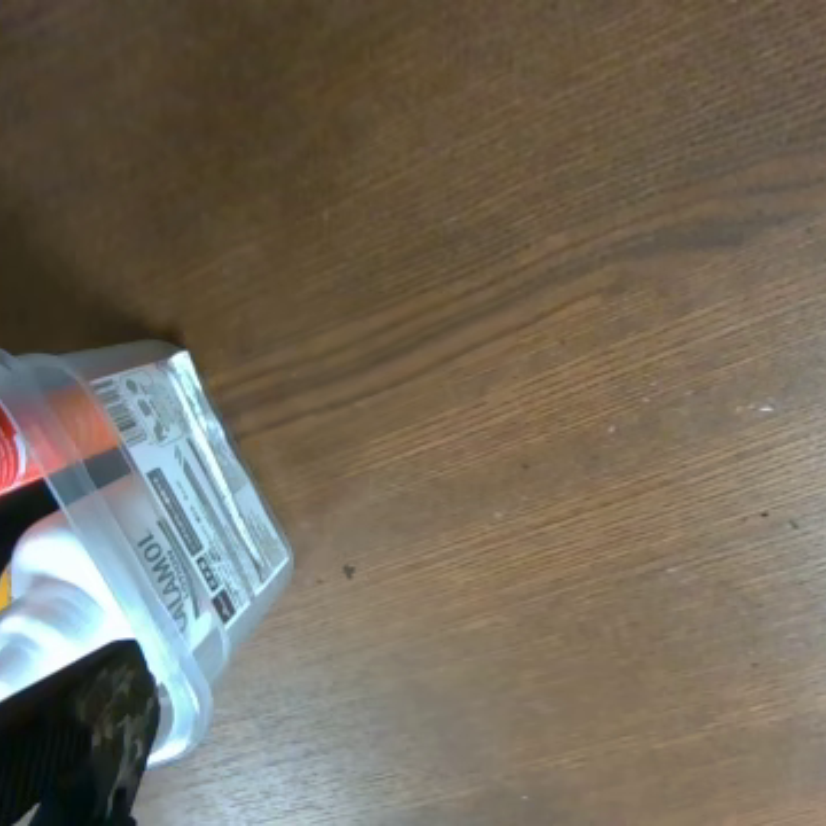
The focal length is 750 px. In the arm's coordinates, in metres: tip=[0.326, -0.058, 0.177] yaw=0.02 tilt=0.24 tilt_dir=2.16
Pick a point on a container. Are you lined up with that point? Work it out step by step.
Container: at (182, 535)
Going straight down, the gripper lands at: (578, 391)
Offset right in the image ≈ -0.124 m
Offset up in the image ≈ -0.040 m
Image right, in the arm's axes = (cos(yaw), sin(yaw)) = (cos(0.02), sin(0.02)) = (1.000, 0.020)
Image up, in the arm's axes = (-sin(yaw), cos(yaw)) = (-0.020, 1.000)
Move = offset right × image right + offset up × image up = -0.124 × (1.000, 0.020) + (-0.040) × (-0.020, 1.000) = (-0.123, -0.042) m
Goal = tip + move = (0.326, -0.058) + (-0.123, -0.042) = (0.203, -0.100) m
Distance to move = √((-0.123)² + (-0.042)²) = 0.130 m
Lined up (within 0.02 m)? 0.130 ≥ 0.02, so no
